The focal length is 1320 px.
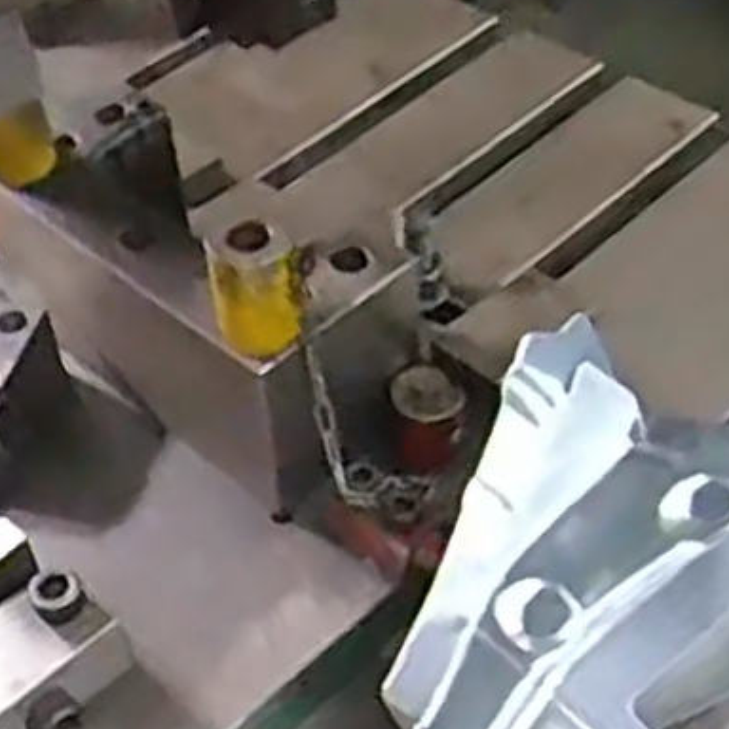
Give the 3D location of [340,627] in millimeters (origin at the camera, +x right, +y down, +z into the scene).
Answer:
(-12, 130, 640)

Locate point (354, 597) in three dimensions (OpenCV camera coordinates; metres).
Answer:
(-0.005, 0.116, 0.650)

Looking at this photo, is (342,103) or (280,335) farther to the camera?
(342,103)

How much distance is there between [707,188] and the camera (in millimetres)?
969

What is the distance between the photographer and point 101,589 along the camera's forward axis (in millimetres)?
648

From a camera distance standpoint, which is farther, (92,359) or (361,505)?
(92,359)

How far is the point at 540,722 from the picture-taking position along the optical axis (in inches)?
21.70

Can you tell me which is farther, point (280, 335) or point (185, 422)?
point (185, 422)

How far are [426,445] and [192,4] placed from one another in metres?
0.26

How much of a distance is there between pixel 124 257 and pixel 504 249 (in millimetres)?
305

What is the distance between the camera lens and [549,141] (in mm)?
987

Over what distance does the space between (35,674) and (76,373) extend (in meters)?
0.22

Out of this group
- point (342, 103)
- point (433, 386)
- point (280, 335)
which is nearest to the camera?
point (280, 335)

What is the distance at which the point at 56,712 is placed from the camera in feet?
1.88

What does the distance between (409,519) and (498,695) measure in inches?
4.03

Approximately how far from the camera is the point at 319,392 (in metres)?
0.63

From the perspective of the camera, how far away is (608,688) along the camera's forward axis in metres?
0.55

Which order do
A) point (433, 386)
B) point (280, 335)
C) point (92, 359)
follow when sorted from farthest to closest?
point (92, 359) > point (433, 386) > point (280, 335)

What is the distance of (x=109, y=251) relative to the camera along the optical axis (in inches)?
26.44

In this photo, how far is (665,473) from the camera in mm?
611

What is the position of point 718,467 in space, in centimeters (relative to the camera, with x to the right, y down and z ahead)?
(15.8, 4.7, 59.3)

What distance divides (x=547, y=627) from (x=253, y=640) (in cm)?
15.2

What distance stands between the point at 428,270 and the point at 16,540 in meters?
0.28
